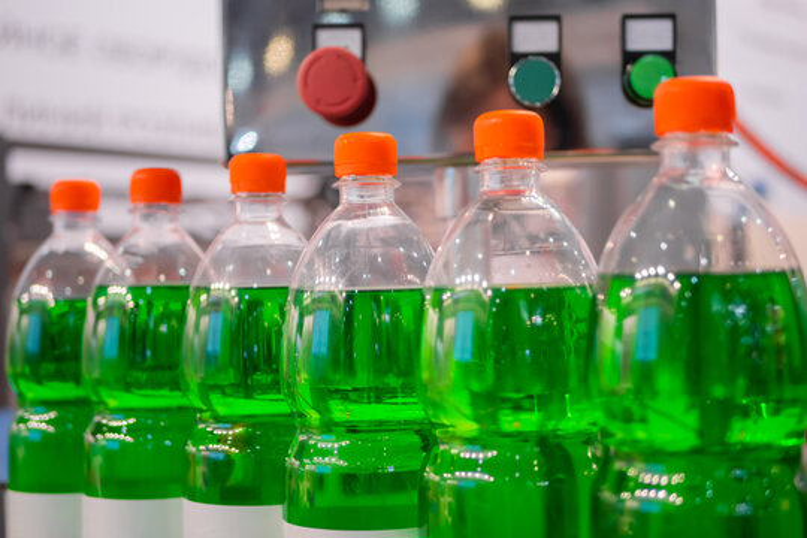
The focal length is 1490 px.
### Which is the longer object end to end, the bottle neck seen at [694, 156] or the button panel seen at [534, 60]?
button panel

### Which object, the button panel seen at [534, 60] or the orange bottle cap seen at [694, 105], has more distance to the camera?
button panel

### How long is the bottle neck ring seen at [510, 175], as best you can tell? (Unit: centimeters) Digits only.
2.8

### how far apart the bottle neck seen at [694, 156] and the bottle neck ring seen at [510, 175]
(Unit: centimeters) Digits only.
9.2

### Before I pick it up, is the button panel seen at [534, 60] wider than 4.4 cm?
no

